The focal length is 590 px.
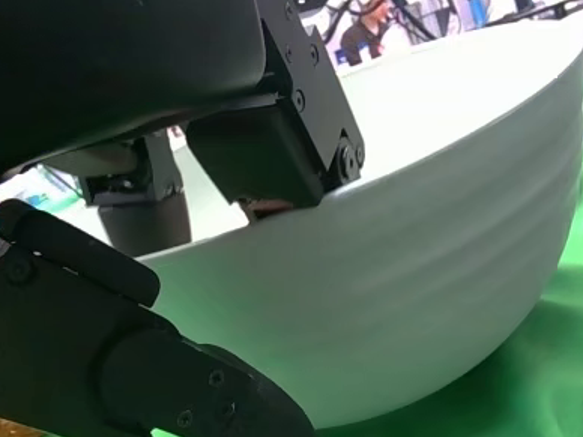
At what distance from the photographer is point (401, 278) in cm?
15.3

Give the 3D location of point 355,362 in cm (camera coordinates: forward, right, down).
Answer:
(16.5, 1.8, 4.1)

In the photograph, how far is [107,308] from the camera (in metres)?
0.103

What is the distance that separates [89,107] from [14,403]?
0.167 ft

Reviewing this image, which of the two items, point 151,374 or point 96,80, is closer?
point 96,80

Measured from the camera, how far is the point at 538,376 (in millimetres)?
182

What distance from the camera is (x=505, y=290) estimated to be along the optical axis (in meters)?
0.175

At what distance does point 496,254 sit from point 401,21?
2.739m

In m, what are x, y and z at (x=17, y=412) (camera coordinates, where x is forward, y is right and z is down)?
(0.094, -0.045, 0.032)

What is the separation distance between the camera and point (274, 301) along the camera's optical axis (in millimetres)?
152

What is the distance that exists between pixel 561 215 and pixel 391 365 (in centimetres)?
6.7

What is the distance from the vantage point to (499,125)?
0.147 m

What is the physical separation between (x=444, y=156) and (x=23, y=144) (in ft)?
0.322

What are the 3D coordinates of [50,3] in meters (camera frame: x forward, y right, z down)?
(0.073, -0.030, -0.027)

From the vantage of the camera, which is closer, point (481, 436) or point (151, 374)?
point (151, 374)

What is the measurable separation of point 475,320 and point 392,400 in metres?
0.035

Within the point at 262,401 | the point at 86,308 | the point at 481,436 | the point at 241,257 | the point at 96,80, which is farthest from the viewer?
the point at 481,436

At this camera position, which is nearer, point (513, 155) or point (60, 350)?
point (60, 350)

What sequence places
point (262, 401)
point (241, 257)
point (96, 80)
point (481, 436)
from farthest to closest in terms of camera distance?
point (481, 436) > point (241, 257) > point (262, 401) > point (96, 80)

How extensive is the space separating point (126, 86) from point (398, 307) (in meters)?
0.101

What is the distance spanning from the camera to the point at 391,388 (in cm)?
17.5

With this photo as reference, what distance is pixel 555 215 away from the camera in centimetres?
17.3

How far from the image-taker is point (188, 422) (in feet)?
0.366
